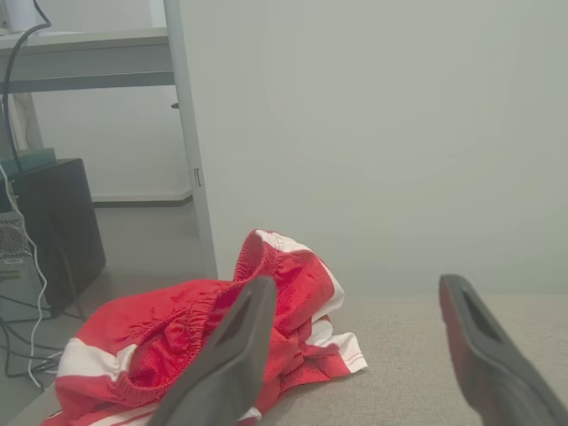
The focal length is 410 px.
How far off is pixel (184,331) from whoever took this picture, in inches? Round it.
12 in.

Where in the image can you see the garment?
(163,366)

